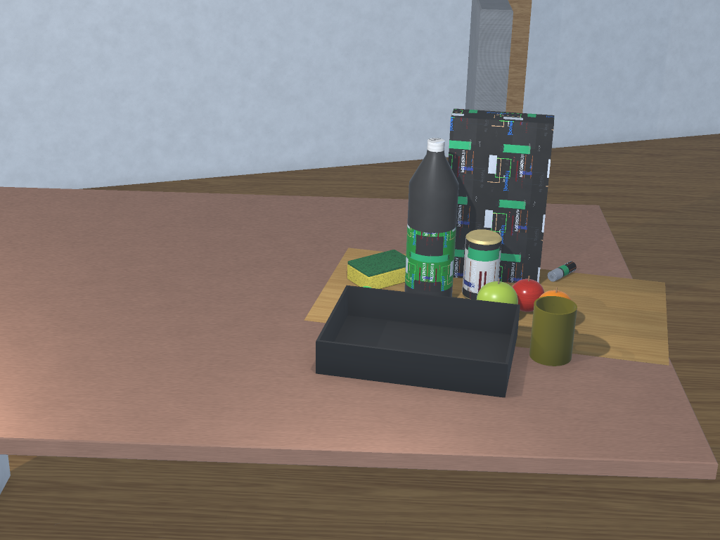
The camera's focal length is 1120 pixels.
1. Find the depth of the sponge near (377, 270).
~2.12m
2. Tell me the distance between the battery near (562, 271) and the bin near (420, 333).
~0.38m
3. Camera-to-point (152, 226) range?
~2.39m
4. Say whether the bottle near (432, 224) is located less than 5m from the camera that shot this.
Yes
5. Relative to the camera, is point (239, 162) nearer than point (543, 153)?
No
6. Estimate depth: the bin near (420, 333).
~1.96m
